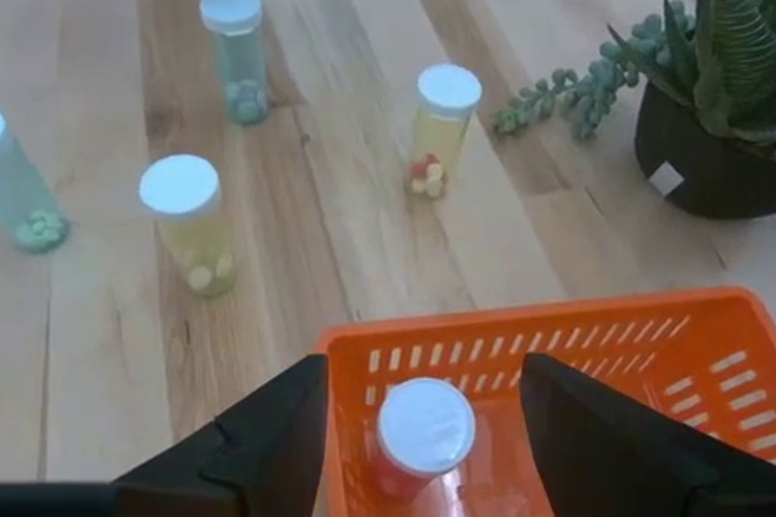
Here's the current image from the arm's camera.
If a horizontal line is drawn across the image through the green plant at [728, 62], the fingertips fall below it.
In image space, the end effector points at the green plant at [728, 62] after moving up.
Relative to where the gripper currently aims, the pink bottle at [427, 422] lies 0.4 cm right and 3.2 cm down.
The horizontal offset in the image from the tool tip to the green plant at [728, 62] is 12.5 cm right.
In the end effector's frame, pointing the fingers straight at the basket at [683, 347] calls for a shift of 10.6 cm right and 4.0 cm down.
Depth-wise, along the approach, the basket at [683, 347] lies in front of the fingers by 8.6 cm.
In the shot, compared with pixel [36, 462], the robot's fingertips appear higher.
